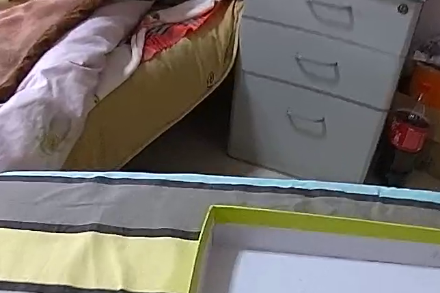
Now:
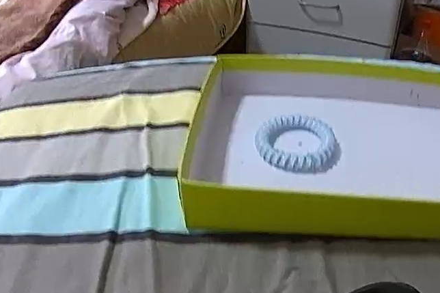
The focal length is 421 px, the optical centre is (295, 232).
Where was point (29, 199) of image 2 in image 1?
out of view
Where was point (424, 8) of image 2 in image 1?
[424, 66]
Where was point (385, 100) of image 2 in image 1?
[404, 261]
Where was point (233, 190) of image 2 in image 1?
out of view
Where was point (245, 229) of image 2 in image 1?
out of view
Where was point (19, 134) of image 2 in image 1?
out of view
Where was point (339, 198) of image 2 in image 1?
out of view
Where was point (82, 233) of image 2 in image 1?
out of view
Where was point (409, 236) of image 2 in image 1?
out of view
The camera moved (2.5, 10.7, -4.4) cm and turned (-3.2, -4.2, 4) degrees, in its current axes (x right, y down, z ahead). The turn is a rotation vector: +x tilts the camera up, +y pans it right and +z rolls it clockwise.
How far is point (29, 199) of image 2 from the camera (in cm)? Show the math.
Same point in image 1: out of view, so can't triangulate
Estimated depth: about 23.1 cm
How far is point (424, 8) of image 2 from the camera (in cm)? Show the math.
Same point in image 1: (424, 66)
Lens distortion: too large to triangulate
Estimated depth: about 107.2 cm
